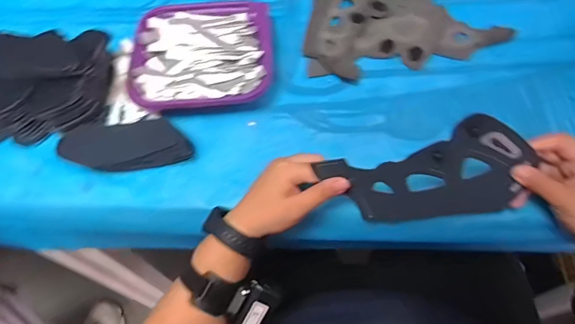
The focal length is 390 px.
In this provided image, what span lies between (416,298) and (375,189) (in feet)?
0.62

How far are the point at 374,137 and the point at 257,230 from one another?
7.73 inches

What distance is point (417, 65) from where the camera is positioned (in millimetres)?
541

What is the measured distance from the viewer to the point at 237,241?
1.262 feet

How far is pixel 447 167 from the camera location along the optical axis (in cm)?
38.2

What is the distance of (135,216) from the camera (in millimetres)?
470

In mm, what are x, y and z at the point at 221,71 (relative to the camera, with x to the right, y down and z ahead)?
(-87, -118, 513)

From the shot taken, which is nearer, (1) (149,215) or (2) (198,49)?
(1) (149,215)

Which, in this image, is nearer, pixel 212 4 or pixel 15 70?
pixel 15 70

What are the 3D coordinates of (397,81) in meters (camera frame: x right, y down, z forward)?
(0.150, -0.109, 0.529)

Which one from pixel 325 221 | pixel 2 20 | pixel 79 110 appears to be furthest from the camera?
pixel 2 20

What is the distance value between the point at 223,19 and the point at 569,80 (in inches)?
19.03

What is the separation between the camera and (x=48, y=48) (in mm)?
486

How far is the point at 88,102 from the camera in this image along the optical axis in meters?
0.49

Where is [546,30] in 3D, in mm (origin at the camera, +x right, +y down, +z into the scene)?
(374, -190, 563)

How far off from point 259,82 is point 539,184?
0.33 m

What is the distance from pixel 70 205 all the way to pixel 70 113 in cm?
11.1

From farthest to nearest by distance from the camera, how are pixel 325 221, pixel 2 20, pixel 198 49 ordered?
pixel 2 20, pixel 198 49, pixel 325 221

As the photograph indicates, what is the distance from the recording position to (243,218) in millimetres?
381

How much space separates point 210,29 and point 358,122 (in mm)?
247

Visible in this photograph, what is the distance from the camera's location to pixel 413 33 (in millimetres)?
554

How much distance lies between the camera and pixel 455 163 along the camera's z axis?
38.1cm

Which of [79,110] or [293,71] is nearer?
[79,110]
